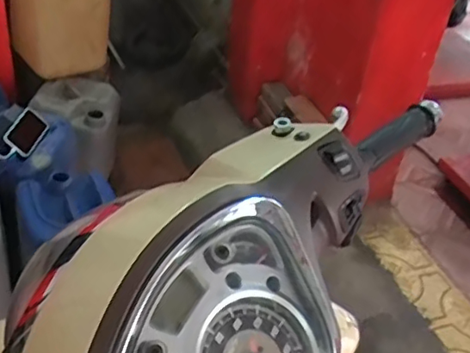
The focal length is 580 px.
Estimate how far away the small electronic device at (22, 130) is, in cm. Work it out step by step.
Edges: (38, 114), (11, 149)
Real span ≈ 13.3 cm
Span in the image = √((38 - 11)² + (149 - 114)²) = 44 px
Distance from the camera = focal length · real span / span in the image = 580 · 13.3 / 44 = 175.3 cm
